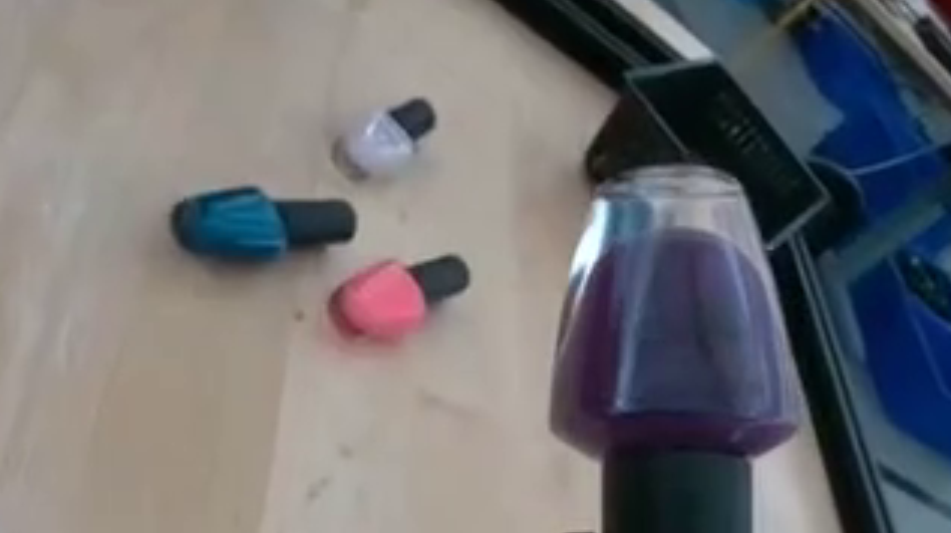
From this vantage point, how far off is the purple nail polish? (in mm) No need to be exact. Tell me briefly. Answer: In this image, the depth of the purple nail polish is roughly 99 millimetres.
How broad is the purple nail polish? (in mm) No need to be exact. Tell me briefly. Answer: For the purple nail polish, the width is 23 millimetres.
